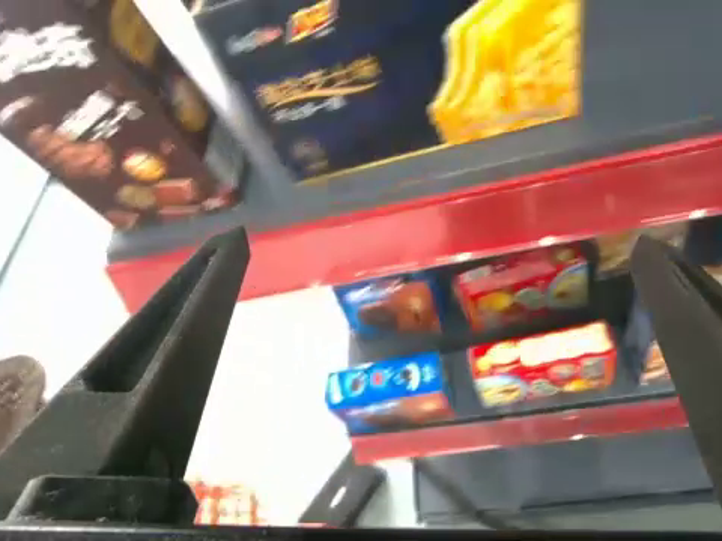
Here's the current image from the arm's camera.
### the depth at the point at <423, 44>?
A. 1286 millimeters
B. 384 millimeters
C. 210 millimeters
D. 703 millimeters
C. 210 millimeters

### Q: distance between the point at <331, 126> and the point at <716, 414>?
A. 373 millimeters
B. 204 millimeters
B. 204 millimeters

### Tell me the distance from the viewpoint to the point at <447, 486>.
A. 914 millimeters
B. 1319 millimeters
A. 914 millimeters

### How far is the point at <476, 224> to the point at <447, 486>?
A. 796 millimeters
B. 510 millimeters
A. 796 millimeters

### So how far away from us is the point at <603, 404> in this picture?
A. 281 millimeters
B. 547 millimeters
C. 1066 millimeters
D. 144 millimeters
B. 547 millimeters

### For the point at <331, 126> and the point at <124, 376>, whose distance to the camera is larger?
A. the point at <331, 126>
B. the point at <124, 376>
A. the point at <331, 126>

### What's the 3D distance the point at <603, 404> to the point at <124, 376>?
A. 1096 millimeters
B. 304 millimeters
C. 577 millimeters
C. 577 millimeters

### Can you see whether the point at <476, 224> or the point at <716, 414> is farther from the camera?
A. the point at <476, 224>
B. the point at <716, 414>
A. the point at <476, 224>

